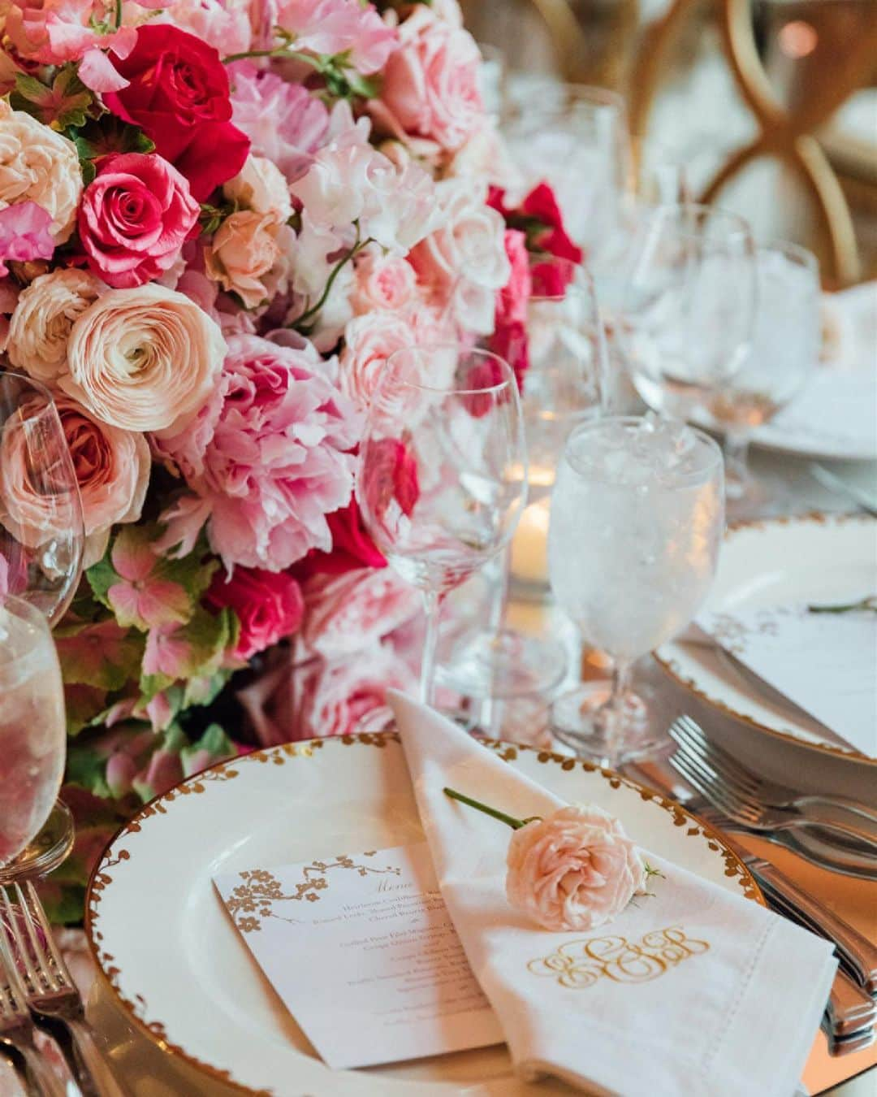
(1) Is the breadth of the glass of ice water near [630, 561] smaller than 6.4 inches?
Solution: yes
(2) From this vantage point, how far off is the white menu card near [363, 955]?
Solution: 33.0 inches
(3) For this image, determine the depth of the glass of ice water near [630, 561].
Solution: 39.1 inches
